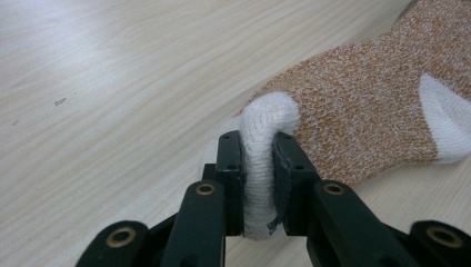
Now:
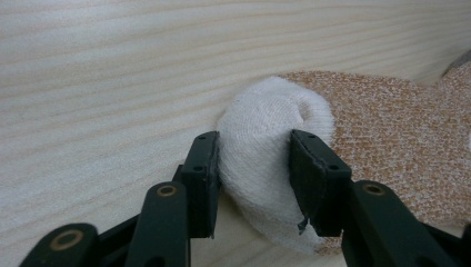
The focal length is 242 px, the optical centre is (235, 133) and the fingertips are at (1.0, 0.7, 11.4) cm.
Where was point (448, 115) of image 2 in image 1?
[399, 63]
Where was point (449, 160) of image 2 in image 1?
[397, 111]
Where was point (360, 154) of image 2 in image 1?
[321, 133]
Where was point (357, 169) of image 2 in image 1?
[316, 148]
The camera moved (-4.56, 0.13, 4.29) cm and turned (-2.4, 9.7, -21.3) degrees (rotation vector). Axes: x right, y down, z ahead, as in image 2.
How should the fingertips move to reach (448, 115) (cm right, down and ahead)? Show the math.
Match in image 1: (399, 63)
Lens distortion: small
Corrected for the turn = (399, 63) rotated by (2.4, -9.7, 21.3) degrees = (361, 111)
Shift in x = 361 - 448 = -87 px
Pixels from centre = 361 - 235 = 126 px
Depth = (focal length × move right - pixels from centre × move ahead) / shift = (242 × (-4.56) - 126 × 4.29) / (-87) = (-1103.52 - 540.54) / (-87) = -1644.06 / (-87) = 18.9 cm
Right of the camera ≈ 16.8 cm
Down from the camera ≈ -1.5 cm
Offset = (right, down, depth) - fingertips = (16.8, -1.5, 18.9) - (1.0, 0.7, 11.4) = (15.8, -2.2, 7.5) cm
Is that point where the fingertips would close? no
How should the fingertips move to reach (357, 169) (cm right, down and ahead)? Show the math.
Match in image 1: (316, 148)
Lens distortion: small
Corrected for the turn = (316, 148) rotated by (2.4, -9.7, 21.3) degrees = (265, 158)
Shift in x = 265 - 357 = -92 px
Pixels from centre = 265 - 235 = 30 px
Depth = (focal length × move right - pixels from centre × move ahead) / shift = (242 × (-4.56) - 30 × 4.29) / (-92) = (-1103.52 - 128.7) / (-92) = -1232.22 / (-92) = 13.4 cm
Right of the camera = (x - centre x) × depth / focal length = (357 - 235) × 13.4 / 242 = 6.8 cm
Down from the camera = (y - centre y) × depth / focal length = (169 - 133) × 13.4 / 242 = 2.0 cm
Offset = (right, down, depth) - fingertips = (6.8, 2.0, 13.4) - (1.0, 0.7, 11.4) = (5.8, 1.3, 2.0) cm
Is that point where the fingertips would close? no
